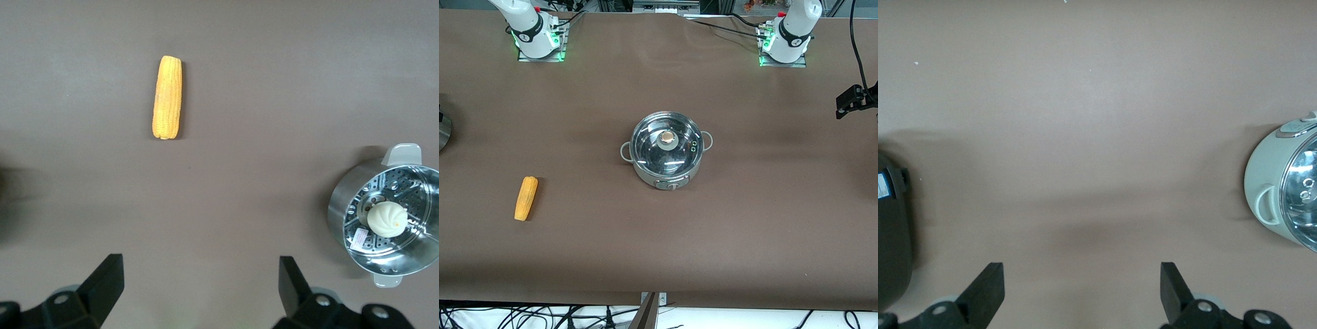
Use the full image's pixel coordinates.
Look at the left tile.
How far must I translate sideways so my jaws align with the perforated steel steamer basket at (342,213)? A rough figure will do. Close to 26cm right.
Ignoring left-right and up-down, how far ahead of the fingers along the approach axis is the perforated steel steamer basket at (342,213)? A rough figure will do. Something like 35cm.
